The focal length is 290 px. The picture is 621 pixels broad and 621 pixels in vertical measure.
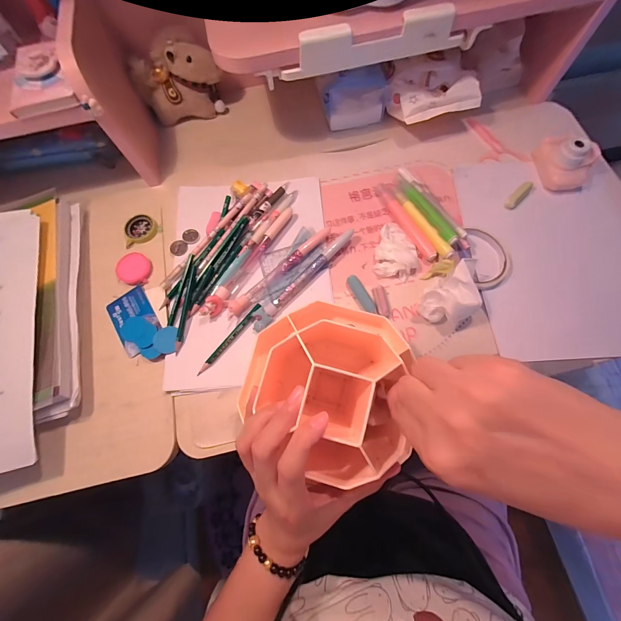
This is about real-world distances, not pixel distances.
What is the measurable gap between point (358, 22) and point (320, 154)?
0.160 m

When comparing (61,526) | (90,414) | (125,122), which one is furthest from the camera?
(61,526)

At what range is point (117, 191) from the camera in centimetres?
47.0

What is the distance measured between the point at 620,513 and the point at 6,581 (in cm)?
64.5

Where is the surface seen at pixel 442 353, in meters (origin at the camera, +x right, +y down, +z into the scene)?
(0.159, 0.052, 0.346)

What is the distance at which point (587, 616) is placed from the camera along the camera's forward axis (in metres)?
0.694

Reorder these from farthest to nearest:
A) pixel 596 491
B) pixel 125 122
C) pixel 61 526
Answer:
pixel 61 526 → pixel 125 122 → pixel 596 491

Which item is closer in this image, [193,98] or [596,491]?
[596,491]

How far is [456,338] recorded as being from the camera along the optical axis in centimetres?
35.0

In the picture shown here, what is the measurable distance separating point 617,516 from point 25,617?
25.95 inches

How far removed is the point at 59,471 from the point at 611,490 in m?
0.473

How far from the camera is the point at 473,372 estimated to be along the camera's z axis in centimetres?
14.4

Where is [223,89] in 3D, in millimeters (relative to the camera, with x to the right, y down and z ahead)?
(-157, -399, 517)

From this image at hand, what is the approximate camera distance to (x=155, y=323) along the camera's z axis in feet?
1.214

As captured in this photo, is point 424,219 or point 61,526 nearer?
point 424,219

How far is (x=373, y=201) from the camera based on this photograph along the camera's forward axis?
0.421 metres

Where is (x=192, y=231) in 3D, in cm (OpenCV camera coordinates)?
(-16.8, -11.3, 40.9)

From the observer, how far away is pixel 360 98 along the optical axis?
430 mm

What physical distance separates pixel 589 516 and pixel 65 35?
563 millimetres

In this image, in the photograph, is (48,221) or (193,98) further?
(193,98)

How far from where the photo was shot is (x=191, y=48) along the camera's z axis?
1.362ft

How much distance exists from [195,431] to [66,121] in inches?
16.01

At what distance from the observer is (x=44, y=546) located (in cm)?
42.7
